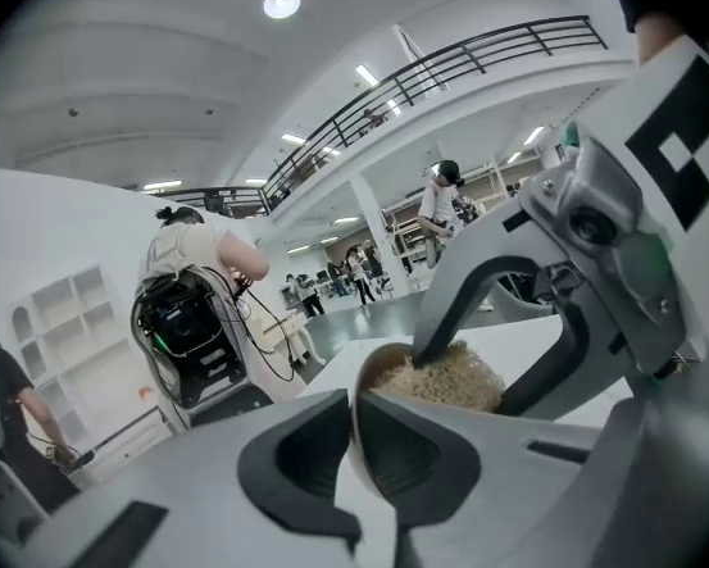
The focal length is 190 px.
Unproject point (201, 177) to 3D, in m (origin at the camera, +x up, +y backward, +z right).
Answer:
(2.614, -3.610, -3.606)

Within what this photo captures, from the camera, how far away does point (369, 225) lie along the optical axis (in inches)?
139.11

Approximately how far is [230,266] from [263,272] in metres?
0.125

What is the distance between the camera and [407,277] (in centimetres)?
359.1

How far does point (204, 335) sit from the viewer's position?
0.505 metres

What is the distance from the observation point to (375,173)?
365.3 centimetres

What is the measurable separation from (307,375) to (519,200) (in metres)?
2.386

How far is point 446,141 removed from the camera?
304.2 centimetres

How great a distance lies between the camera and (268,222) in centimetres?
458.3

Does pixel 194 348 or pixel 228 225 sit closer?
pixel 194 348

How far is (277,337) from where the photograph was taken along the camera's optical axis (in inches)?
66.10

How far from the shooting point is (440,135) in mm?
2818

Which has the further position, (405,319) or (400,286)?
(400,286)

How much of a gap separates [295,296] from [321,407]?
5.395 m

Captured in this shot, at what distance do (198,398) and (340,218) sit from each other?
5.402 meters

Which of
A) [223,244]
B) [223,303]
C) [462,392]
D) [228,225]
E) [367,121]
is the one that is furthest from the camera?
[367,121]

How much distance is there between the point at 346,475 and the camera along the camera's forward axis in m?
0.219

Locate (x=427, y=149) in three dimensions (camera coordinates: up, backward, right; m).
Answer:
(2.625, -3.248, 1.407)

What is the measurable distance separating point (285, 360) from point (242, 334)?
28.8cm

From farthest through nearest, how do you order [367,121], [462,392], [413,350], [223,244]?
[367,121], [223,244], [413,350], [462,392]

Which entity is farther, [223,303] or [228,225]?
[228,225]

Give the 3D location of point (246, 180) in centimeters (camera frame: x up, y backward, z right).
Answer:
(272.1, -432.0, -274.6)

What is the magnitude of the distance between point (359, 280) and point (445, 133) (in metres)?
3.317
